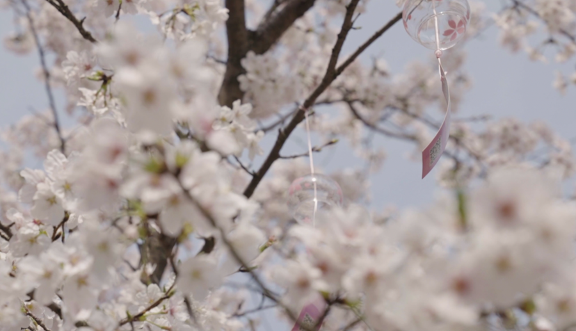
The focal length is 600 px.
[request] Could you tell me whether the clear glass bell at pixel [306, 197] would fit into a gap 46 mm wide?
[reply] nope
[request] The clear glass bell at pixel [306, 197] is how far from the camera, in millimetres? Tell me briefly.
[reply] Its depth is about 846 mm.
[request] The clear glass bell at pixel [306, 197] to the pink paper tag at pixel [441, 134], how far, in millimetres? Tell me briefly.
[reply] Looks like 245 mm.
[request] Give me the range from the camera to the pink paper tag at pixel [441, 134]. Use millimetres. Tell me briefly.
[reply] It's 665 mm away.
